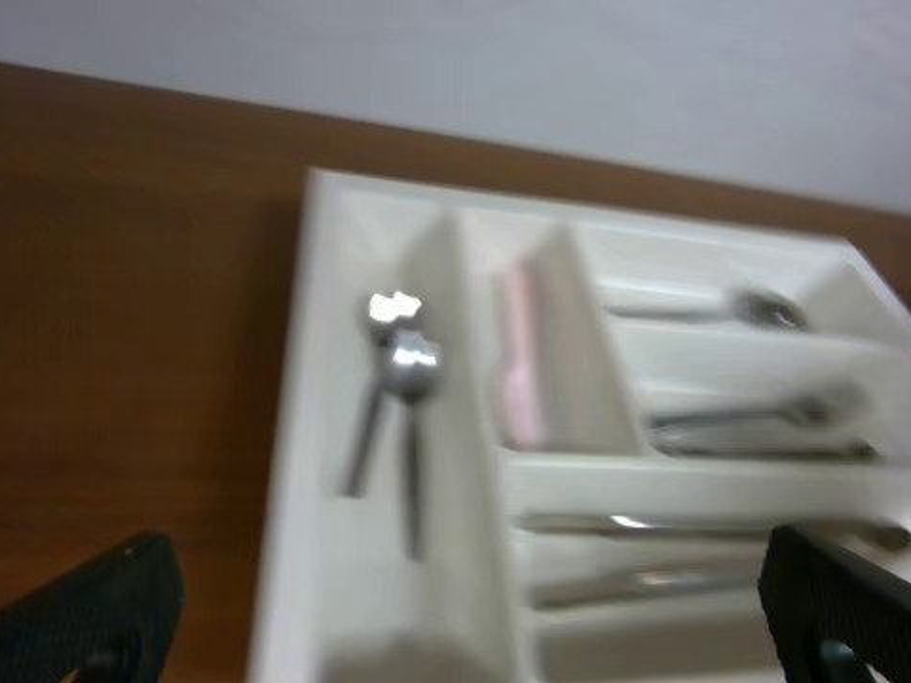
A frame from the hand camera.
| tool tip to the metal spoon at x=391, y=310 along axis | 0.278 meters |
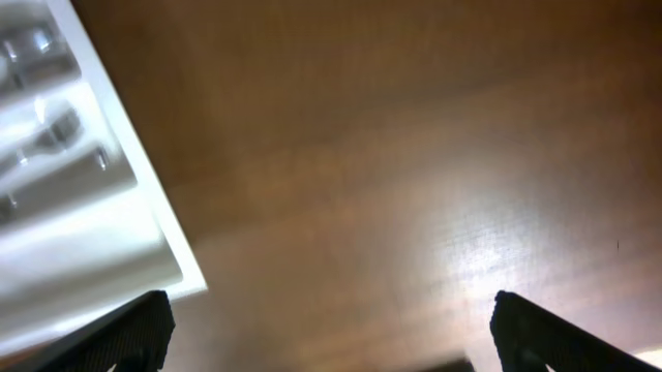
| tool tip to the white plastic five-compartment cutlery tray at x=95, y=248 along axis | 0.235 meters |
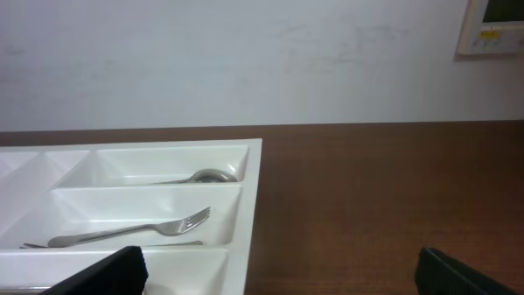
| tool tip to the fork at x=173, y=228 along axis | 0.205 meters |
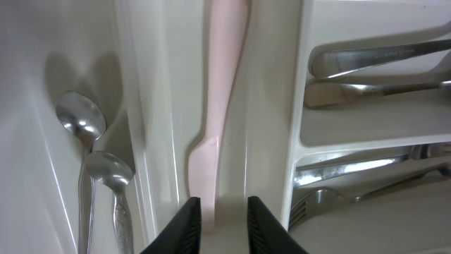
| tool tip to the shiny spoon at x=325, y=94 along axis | 0.089 meters |
